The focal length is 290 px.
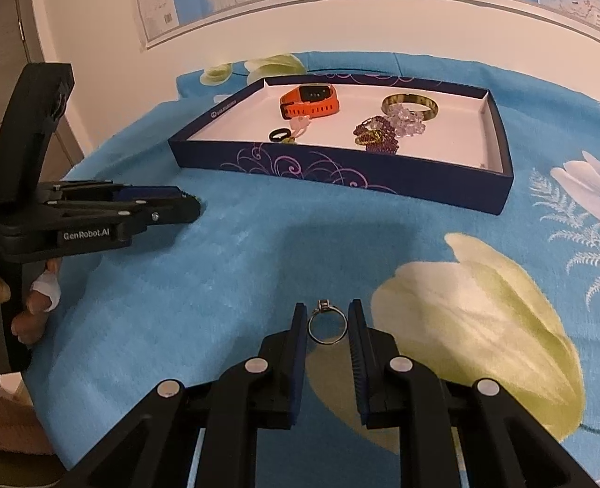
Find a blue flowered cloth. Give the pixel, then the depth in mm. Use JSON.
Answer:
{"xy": [488, 292], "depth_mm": 123}

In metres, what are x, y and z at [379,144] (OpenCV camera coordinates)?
(0.065, -0.083, 0.224)

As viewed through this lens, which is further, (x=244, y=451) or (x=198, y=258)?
(x=198, y=258)

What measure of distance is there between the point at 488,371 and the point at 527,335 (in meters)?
0.03

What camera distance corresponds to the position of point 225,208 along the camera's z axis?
21.1 centimetres

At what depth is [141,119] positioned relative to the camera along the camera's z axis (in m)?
0.46

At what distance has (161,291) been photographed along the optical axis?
16.7 cm

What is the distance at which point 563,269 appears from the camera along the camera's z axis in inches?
4.56

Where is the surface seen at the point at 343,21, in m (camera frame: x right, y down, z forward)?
(0.057, -0.329, 0.328)

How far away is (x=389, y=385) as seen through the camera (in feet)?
0.24

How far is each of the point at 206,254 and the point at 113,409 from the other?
0.12 meters

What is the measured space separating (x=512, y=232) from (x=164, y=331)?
0.22m

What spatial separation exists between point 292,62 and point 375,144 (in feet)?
0.92

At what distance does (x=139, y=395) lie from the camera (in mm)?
121

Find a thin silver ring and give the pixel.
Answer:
(327, 325)

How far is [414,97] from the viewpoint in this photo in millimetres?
282

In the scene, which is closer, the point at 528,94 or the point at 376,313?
the point at 376,313

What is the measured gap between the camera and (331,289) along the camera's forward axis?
0.481 ft

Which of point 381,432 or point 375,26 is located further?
point 375,26
